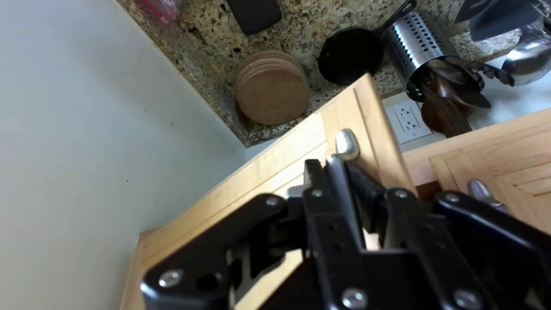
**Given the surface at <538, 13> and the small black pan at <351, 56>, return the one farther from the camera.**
The small black pan at <351, 56>, I'd say.

